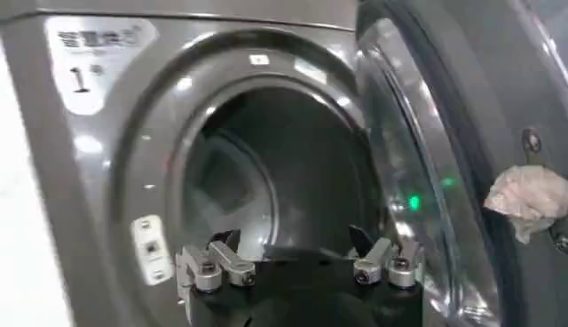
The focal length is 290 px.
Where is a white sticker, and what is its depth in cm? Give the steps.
Pixel: (304, 67)
Edge pixels: (295, 62), (326, 78)
Span in the image = sqrt((326 - 295)**2 + (78 - 62)**2) = 35 px
Real span ~ 6.7 cm
Distance from the camera = focal length * real span / span in the image = 290 * 6.7 / 35 = 55.5 cm
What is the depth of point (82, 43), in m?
0.36
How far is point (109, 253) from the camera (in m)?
0.34
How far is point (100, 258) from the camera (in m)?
0.33
